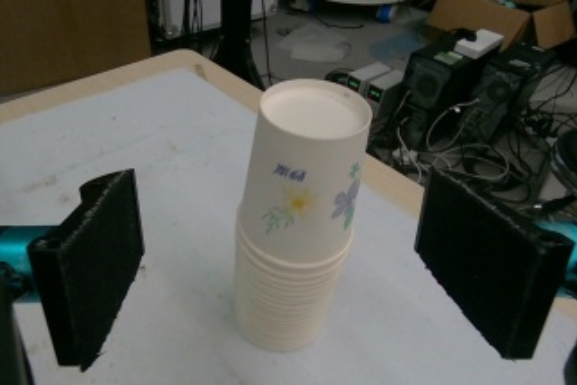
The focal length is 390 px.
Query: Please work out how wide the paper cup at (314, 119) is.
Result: 5.6cm.
